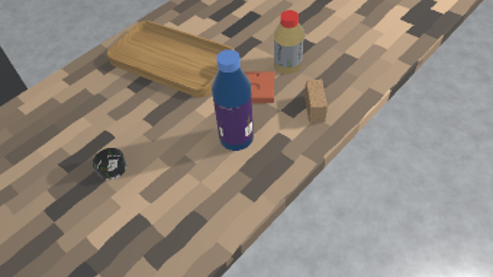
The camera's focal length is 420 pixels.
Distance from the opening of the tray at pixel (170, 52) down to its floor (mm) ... 16
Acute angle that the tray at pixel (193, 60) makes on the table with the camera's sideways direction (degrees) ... 29
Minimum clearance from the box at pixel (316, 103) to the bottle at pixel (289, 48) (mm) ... 60
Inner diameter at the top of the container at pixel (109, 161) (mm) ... 44
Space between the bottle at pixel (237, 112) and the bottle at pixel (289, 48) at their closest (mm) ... 138
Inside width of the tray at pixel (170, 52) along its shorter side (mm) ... 116
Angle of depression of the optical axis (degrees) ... 51
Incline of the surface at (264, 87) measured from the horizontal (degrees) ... 2
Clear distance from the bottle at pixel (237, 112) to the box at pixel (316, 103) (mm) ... 92
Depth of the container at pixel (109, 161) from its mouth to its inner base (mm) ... 18
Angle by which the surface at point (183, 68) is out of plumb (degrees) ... 90
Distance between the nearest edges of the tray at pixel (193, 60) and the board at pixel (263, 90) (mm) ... 27
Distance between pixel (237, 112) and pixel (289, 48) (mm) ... 191
